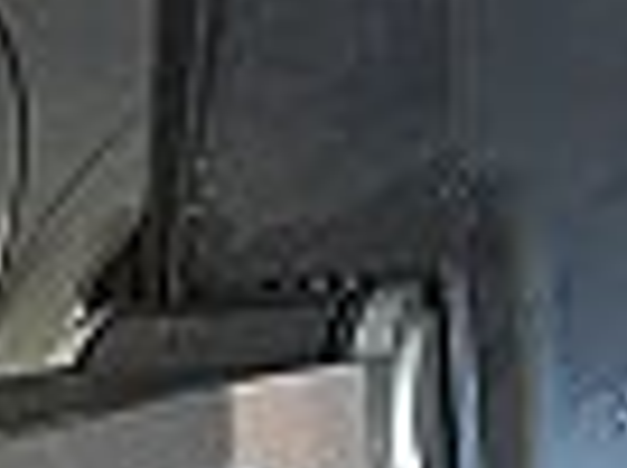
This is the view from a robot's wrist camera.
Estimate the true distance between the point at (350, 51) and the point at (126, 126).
About 0.143 m.
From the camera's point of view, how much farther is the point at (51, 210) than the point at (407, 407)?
Looks like 0.200 m.
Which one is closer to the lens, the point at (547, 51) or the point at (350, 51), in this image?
Closer: the point at (547, 51)
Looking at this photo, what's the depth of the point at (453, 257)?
0.374 m, roughly.
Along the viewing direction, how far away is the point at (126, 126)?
0.515 m.
